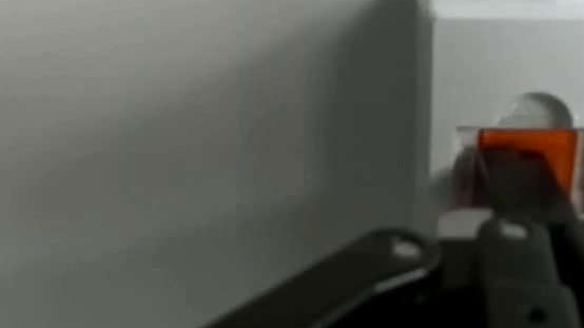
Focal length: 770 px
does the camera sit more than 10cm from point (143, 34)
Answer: Yep.
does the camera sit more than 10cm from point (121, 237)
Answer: Yep.
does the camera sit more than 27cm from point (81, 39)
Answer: Nope.
